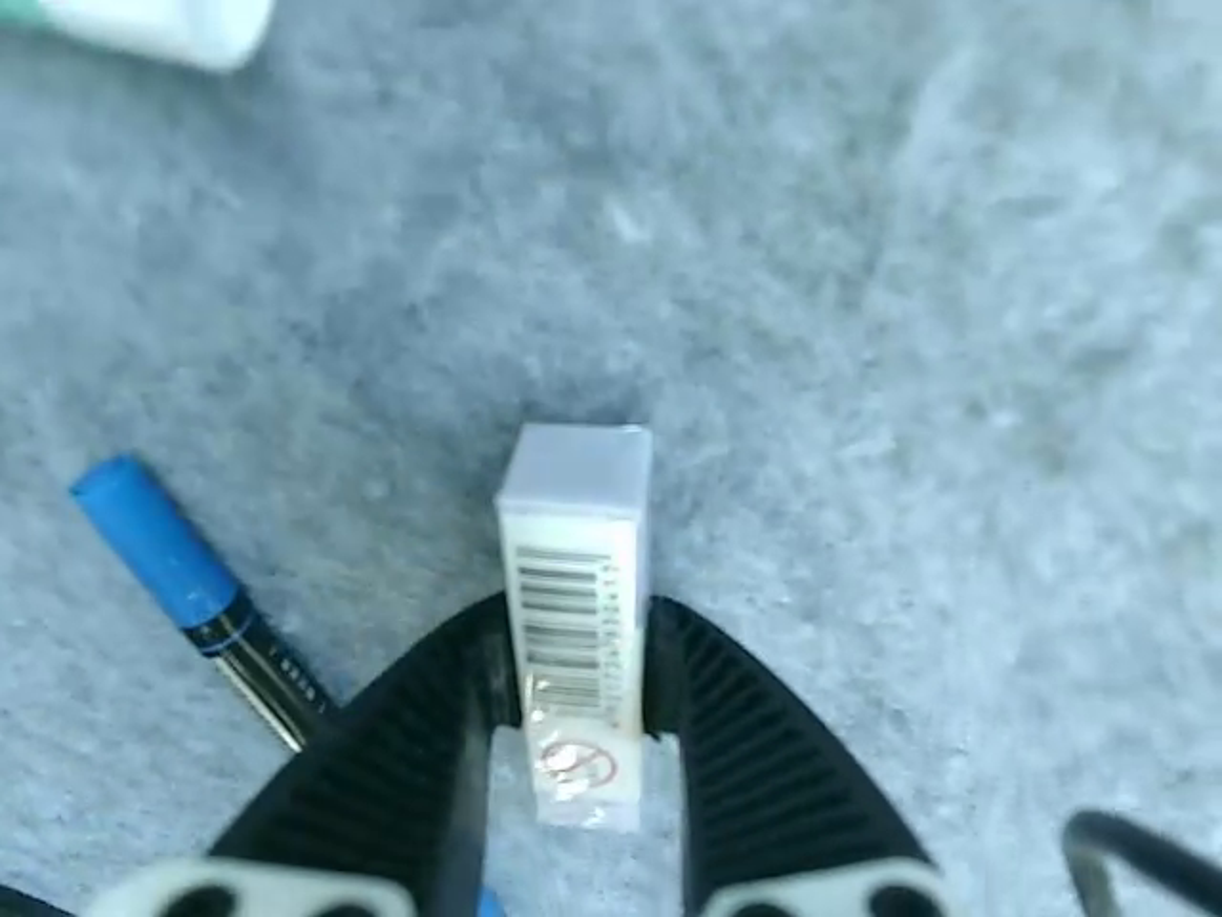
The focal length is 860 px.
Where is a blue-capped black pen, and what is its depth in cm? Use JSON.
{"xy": [191, 591], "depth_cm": 12.2}
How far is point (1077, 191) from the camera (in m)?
0.087
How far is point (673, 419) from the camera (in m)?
0.107
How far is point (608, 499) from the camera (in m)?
0.095
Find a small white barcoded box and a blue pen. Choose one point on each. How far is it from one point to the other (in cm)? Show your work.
Small white barcoded box: pixel (573, 574), depth ≈ 9.9 cm
Blue pen: pixel (161, 554), depth ≈ 11.9 cm
Offset in the image plane ≈ 5.8 cm
Depth offset = 11.9 - 9.9 = 2.0 cm
Distance = √(offset in the image plane² + depth offset²) = √(5.8² + 2.0²) = 6.1 cm
